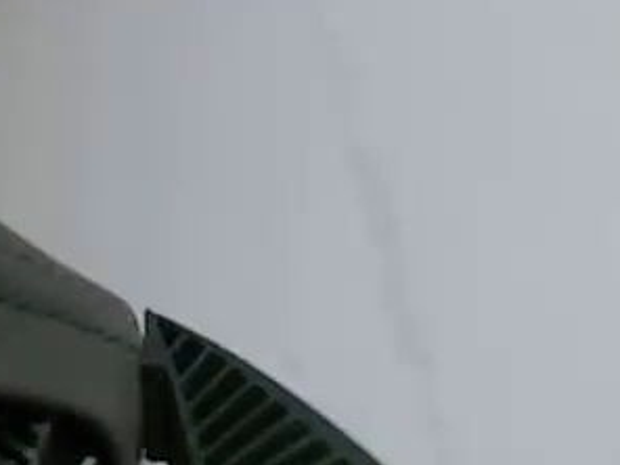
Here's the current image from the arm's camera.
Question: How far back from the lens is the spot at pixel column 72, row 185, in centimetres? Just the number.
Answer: 89.7

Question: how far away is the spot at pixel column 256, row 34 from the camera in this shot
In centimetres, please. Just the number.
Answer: 84.3

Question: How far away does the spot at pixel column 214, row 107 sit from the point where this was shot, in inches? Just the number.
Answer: 33.1

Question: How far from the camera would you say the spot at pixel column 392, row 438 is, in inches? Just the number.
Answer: 25.5

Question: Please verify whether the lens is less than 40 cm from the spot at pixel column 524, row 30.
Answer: No.

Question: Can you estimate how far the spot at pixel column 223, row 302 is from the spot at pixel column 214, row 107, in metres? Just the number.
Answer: 0.186

